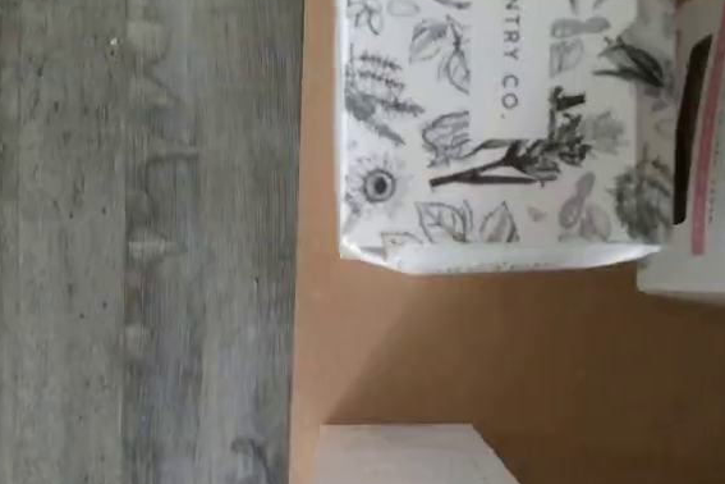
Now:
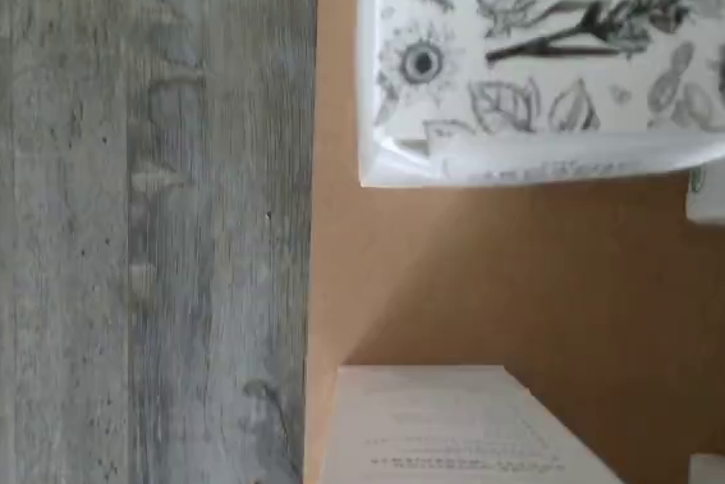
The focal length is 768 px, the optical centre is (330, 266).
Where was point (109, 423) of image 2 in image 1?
[102, 479]
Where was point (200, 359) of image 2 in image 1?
[190, 416]
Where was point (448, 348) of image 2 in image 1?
[422, 408]
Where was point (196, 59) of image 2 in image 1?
[190, 137]
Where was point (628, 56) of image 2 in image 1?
[542, 184]
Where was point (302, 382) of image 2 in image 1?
[287, 438]
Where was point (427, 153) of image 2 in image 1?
[385, 256]
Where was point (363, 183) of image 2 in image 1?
[342, 256]
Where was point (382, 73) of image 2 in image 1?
[348, 192]
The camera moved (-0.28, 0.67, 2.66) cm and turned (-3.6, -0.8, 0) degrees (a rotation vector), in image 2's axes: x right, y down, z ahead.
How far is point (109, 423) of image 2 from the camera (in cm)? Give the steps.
In image 1: (102, 479)
Lens distortion: small
Corrected for the turn = (102, 479) rotated by (3.6, 0.8, 0) degrees = (117, 427)
Disparity in x = 117 - 109 = 8 px, too small to triangulate
Depth: about 38.3 cm
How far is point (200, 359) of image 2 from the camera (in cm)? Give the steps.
In image 1: (190, 416)
Lens distortion: small
Corrected for the turn = (190, 416) rotated by (3.6, 0.8, 0) degrees = (202, 366)
Disparity in y = 366 - 359 = 7 px, too small to triangulate
Depth: about 38.1 cm
